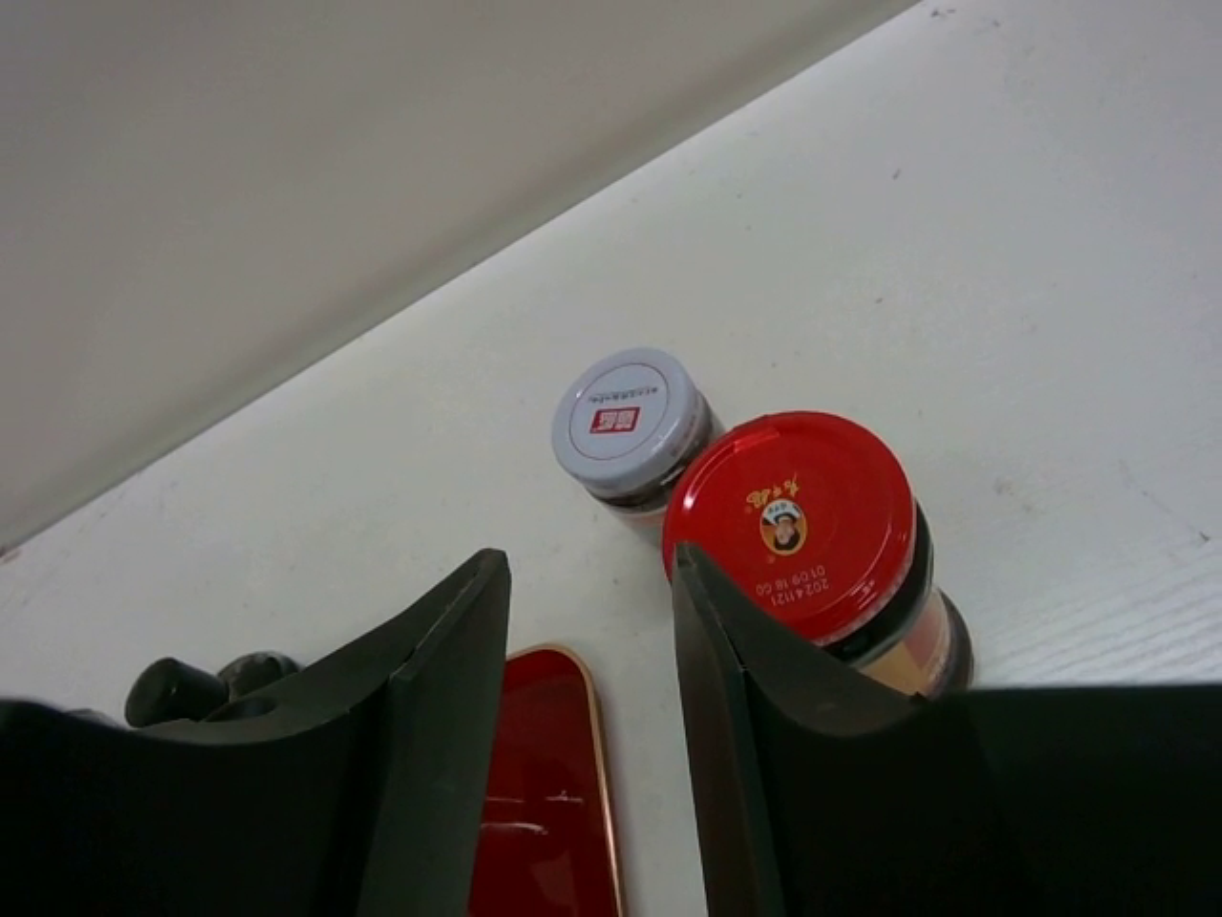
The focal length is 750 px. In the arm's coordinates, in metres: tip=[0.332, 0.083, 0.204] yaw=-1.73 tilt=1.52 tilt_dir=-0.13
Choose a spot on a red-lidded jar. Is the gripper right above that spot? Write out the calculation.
Red-lidded jar: at (799, 505)
Going straight down, the gripper lands at: (849, 771)
Offset right in the image ≈ 0.030 m, after correcting for the viewing angle (in raw pixels, the point is left of the landing spot)
Offset up in the image ≈ 0.032 m
Image right, in the arm's axes = (cos(yaw), sin(yaw)) = (cos(-1.73), sin(-1.73)) = (-0.159, -0.987)
Image up, in the arm's axes = (-sin(yaw), cos(yaw)) = (0.987, -0.159)
Move = offset right × image right + offset up × image up = 0.030 × (-0.159, -0.987) + 0.032 × (0.987, -0.159) = (0.027, -0.035) m
New position = tip + move = (0.332, 0.083) + (0.027, -0.035) = (0.359, 0.048) m
Distance to move = √(0.027² + (-0.035)²) = 0.044 m
Lined up (within 0.02 m)? 0.044 ≥ 0.02, so no
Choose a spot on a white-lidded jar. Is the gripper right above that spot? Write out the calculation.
White-lidded jar: at (634, 421)
Going straight down, the gripper lands at: (849, 771)
Offset right in the image ≈ -0.033 m
Offset up in the image ≈ 0.112 m
Image right, in the arm's axes = (cos(yaw), sin(yaw)) = (cos(-1.73), sin(-1.73)) = (-0.159, -0.987)
Image up, in the arm's axes = (-sin(yaw), cos(yaw)) = (0.987, -0.159)
Move = offset right × image right + offset up × image up = -0.033 × (-0.159, -0.987) + 0.112 × (0.987, -0.159) = (0.116, 0.015) m
New position = tip + move = (0.332, 0.083) + (0.116, 0.015) = (0.448, 0.098) m
Distance to move = √(0.116² + 0.015²) = 0.117 m
Lined up (within 0.02 m)? 0.117 ≥ 0.02, so no
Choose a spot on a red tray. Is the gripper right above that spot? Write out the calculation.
Red tray: at (545, 860)
Going straight down, the gripper lands at: (849, 771)
Offset right in the image ≈ -0.133 m
Offset up in the image ≈ -0.019 m
Image right, in the arm's axes = (cos(yaw), sin(yaw)) = (cos(-1.73), sin(-1.73)) = (-0.159, -0.987)
Image up, in the arm's axes = (-sin(yaw), cos(yaw)) = (0.987, -0.159)
Move = offset right × image right + offset up × image up = -0.133 × (-0.159, -0.987) + (-0.019) × (0.987, -0.159) = (0.002, 0.134) m
New position = tip + move = (0.332, 0.083) + (0.002, 0.134) = (0.334, 0.217) m
Distance to move = √(0.002² + 0.134²) = 0.134 m
Lined up (within 0.02 m)? 0.134 ≥ 0.02, so no
